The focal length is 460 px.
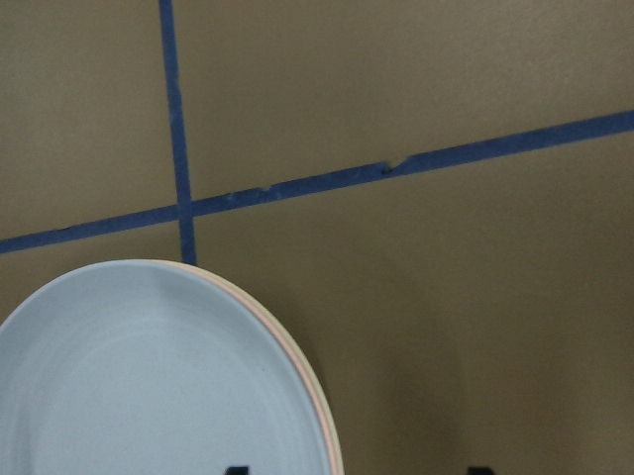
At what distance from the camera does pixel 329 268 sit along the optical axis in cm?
25.6

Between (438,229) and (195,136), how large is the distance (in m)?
0.159

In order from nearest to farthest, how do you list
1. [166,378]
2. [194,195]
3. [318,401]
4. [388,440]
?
[318,401], [388,440], [166,378], [194,195]

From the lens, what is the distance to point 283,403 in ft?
0.780

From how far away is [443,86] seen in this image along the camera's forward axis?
246 millimetres

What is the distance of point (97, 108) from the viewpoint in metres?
0.314

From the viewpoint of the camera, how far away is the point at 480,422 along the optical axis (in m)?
0.227

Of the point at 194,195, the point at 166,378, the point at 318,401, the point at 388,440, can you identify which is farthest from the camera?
the point at 194,195

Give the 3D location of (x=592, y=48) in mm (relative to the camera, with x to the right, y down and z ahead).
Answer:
(137, -93, 227)

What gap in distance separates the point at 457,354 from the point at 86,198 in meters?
0.254

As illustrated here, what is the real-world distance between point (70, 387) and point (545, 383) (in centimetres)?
26.7

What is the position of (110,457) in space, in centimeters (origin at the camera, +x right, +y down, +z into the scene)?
(-12.1, 13.0, 26.7)

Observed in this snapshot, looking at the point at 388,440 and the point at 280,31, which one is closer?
the point at 388,440

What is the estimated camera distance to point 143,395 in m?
0.265

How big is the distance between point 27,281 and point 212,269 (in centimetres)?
14.4

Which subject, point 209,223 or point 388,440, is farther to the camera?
point 209,223

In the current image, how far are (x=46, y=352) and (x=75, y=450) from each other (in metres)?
0.061

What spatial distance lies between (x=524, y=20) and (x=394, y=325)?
0.173m

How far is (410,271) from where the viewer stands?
0.243m

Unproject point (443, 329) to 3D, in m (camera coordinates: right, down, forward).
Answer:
(0.064, 0.048, 0.236)

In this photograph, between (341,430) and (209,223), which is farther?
(209,223)

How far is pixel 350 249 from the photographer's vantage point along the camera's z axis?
25.3cm

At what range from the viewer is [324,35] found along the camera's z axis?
0.882 feet
